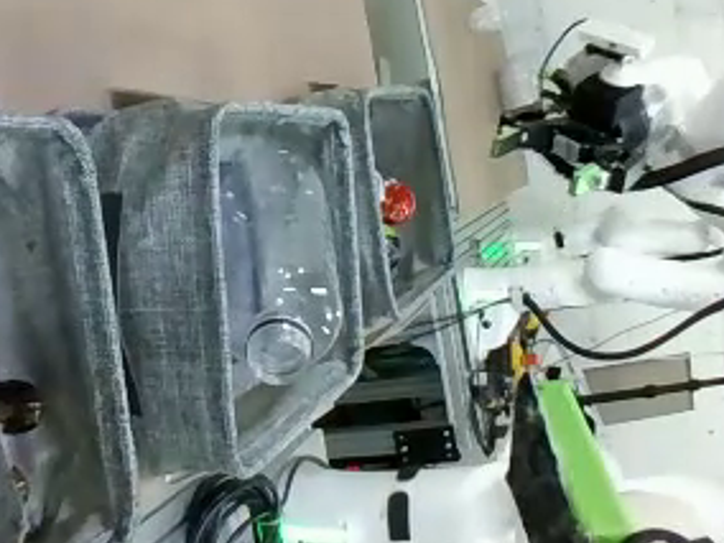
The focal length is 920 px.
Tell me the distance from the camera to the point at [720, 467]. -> 341.3 cm.
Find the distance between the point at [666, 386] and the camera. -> 241.0 cm.
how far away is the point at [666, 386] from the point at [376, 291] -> 178.9 cm.
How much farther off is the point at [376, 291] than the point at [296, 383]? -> 15.2 cm.
